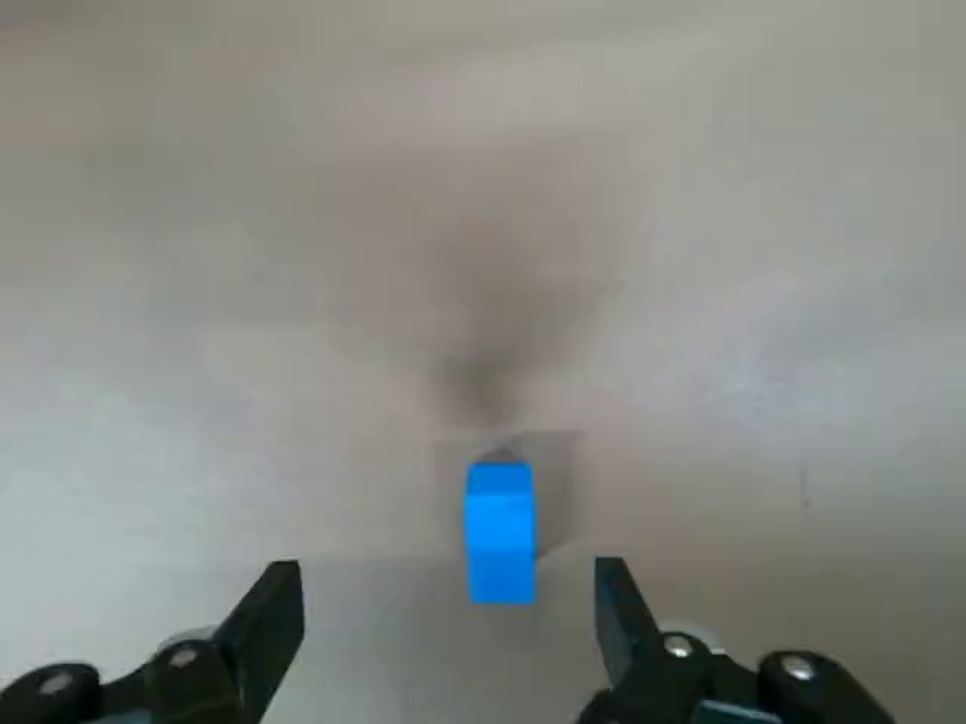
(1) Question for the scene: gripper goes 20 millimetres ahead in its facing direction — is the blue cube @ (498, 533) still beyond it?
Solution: nope
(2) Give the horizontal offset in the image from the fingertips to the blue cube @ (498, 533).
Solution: 12 millimetres right
